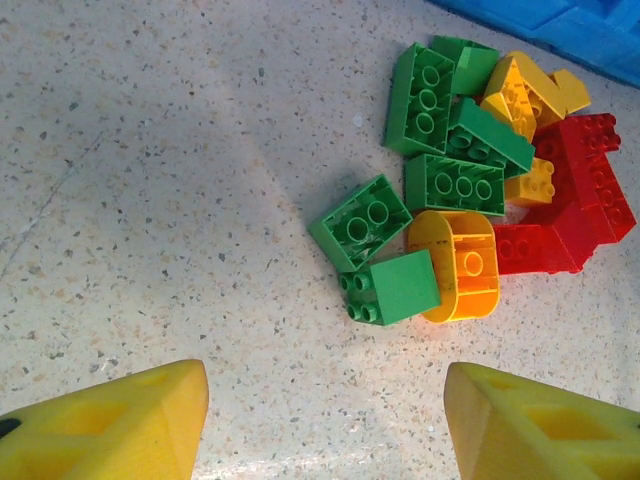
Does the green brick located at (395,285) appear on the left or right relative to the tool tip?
Easy: right.
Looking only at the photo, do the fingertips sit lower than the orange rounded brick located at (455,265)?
Yes.
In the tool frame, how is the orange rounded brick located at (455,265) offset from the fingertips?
Move the gripper 67 mm right, 31 mm down and 107 mm forward.
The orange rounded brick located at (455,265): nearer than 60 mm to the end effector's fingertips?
no
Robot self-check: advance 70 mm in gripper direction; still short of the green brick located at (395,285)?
yes
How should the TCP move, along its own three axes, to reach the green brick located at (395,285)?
Using the gripper's own axes, the move from the fingertips to the green brick located at (395,285) is 35 mm right, 38 mm down and 99 mm forward.
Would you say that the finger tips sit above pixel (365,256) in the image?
No.
